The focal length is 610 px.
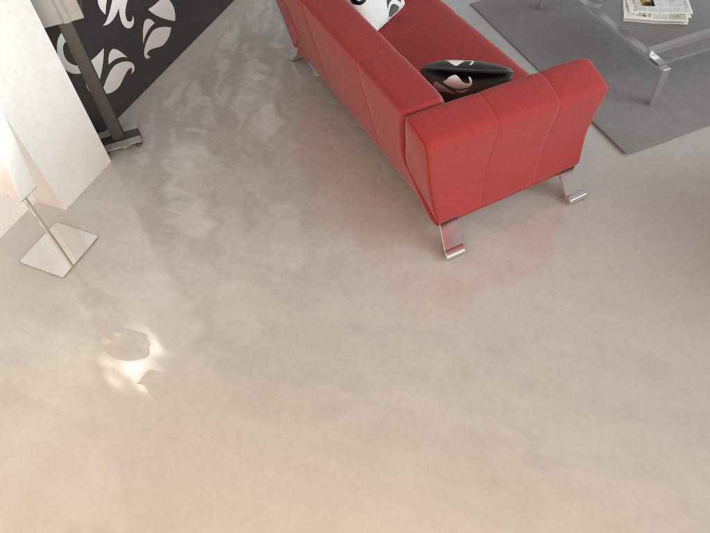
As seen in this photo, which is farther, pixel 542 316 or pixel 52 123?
pixel 52 123

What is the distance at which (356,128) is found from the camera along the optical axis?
352cm

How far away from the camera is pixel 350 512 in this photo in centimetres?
222

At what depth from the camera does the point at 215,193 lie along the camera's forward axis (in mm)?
3268

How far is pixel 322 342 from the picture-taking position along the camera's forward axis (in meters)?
2.66

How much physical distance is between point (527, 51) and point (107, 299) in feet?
9.43

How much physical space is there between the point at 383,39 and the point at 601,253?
4.60 feet

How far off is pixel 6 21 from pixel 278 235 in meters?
1.50

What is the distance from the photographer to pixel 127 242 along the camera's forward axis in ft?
10.2

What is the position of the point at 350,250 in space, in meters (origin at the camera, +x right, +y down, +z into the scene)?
(-0.02, -0.08, 2.97)

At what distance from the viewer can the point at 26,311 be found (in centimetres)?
287

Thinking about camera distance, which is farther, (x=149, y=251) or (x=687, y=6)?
(x=687, y=6)

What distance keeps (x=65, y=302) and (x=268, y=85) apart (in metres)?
1.79

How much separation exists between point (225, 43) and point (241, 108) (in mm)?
732

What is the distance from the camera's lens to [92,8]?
10.9ft

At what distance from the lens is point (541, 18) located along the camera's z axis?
160 inches

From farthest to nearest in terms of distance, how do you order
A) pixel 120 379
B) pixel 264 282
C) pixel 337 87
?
pixel 337 87, pixel 264 282, pixel 120 379

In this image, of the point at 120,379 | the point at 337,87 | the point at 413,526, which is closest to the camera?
the point at 413,526

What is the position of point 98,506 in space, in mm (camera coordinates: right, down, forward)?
(-958, 896, 2292)

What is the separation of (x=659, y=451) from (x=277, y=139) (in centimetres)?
244

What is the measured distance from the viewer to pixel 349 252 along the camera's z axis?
296cm

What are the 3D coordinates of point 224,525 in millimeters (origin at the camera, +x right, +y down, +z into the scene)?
(-473, 934, 2223)

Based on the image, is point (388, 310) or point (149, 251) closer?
point (388, 310)
